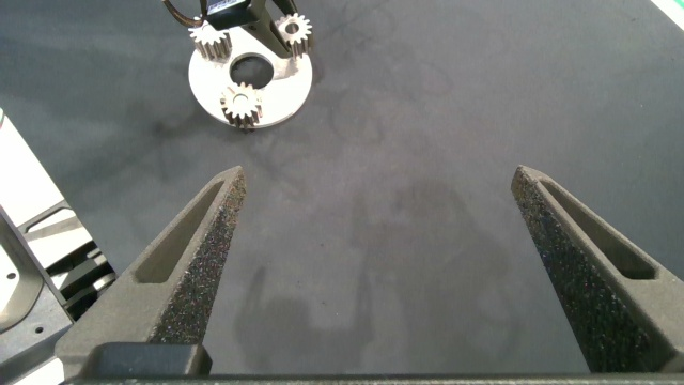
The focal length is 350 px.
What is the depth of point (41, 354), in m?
0.339
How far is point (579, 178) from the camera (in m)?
0.424
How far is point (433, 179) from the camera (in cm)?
39.9
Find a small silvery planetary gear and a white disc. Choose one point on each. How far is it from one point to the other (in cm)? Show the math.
Small silvery planetary gear: pixel (210, 39), depth ≈ 37.5 cm
White disc: pixel (283, 94), depth ≈ 39.5 cm
Difference across the image ≈ 9.5 cm
Depth difference = 39.5 - 37.5 = 2.0 cm
Distance = sqrt(difference across the image^2 + depth difference^2) = sqrt(9.5^2 + 2.0^2) = 9.7 cm
